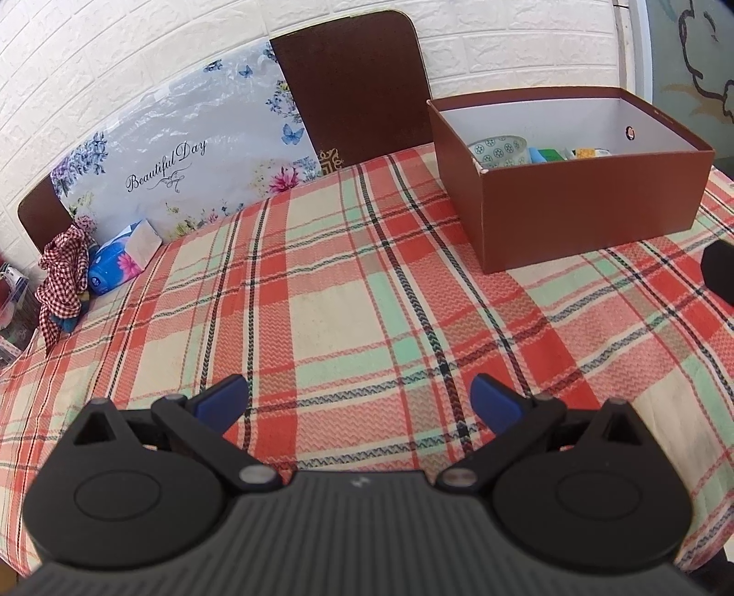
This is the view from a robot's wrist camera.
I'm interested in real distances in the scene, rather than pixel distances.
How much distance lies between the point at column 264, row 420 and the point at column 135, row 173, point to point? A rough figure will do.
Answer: 491 mm
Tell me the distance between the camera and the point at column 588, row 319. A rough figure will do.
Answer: 226 mm
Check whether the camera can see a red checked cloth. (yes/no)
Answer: yes
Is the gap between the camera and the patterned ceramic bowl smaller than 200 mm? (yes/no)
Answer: no
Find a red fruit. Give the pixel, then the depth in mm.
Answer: not found
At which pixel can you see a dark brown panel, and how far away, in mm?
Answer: column 353, row 87, 458 mm
